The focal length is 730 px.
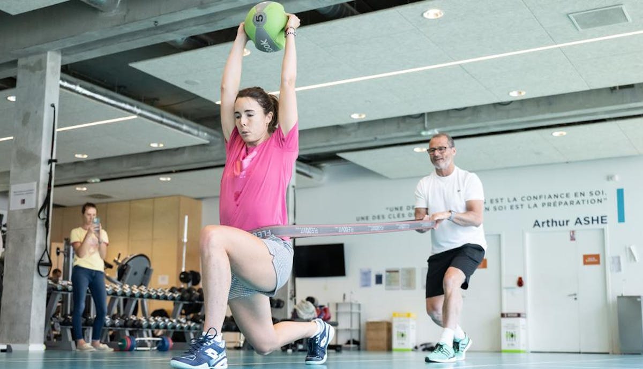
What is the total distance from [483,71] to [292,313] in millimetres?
4727

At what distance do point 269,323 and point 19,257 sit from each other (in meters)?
4.86

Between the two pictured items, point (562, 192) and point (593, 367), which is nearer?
point (593, 367)

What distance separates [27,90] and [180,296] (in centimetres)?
405

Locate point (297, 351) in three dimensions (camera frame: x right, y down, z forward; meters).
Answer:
(-0.34, 2.39, 10.47)

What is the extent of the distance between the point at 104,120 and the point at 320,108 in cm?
298

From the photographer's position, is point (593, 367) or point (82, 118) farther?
point (82, 118)

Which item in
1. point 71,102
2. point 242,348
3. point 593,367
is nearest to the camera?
point 593,367

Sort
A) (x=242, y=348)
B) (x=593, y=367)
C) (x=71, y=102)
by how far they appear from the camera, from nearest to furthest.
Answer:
(x=593, y=367), (x=71, y=102), (x=242, y=348)

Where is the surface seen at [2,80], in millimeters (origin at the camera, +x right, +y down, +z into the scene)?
(-4065, -1324, 9305)

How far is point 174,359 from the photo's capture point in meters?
2.45

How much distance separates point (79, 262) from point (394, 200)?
715 centimetres

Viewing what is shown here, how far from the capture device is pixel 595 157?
38.0ft

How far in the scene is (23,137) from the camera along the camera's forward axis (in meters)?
7.28

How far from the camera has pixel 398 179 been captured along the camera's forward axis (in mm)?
13438

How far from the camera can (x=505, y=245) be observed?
1227 cm

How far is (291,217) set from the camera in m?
12.2

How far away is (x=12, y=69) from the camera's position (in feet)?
26.1

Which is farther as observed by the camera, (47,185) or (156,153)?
(156,153)

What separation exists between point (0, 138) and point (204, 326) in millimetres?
9846

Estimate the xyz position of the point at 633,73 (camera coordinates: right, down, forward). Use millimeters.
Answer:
(3443, -1231, 8070)

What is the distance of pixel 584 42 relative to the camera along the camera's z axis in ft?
23.5

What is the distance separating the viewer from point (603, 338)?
1130 centimetres
